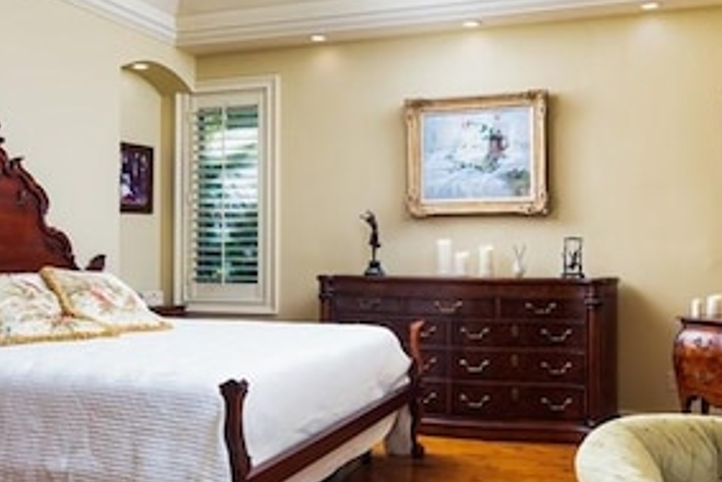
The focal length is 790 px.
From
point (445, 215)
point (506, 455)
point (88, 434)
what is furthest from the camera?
point (445, 215)

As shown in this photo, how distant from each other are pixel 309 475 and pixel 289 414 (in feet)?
1.29

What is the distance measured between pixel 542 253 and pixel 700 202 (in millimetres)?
1063

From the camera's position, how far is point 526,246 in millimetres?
5404

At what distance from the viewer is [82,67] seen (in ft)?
16.9

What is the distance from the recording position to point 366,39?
18.9 ft

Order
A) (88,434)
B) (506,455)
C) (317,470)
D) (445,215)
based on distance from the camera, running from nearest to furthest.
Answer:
(88,434), (317,470), (506,455), (445,215)

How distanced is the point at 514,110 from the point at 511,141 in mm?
212

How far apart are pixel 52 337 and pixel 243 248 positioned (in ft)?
8.49

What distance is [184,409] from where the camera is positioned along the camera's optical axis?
2.64m

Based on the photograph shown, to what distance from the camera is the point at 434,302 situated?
512 cm

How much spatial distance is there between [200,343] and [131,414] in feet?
2.94

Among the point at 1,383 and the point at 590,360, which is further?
the point at 590,360

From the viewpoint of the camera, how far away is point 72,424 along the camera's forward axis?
2788 millimetres

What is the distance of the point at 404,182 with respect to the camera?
5.70 meters

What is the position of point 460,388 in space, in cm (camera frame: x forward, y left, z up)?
(506, -65, -95)

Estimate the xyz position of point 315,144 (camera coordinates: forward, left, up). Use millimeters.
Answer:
(5972, 342, 740)

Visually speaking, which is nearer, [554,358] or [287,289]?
[554,358]

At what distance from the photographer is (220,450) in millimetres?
2593

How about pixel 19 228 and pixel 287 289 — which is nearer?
pixel 19 228

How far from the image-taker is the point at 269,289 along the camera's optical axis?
6.10 m

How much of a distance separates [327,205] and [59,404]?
3.33 metres

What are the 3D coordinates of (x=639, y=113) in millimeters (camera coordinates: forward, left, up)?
(5132, -1843, 845)
